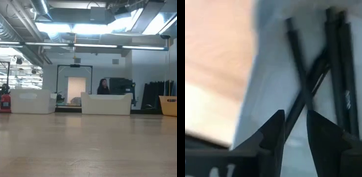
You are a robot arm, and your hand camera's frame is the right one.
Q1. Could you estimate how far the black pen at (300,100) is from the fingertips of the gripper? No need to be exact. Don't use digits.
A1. Four centimetres.

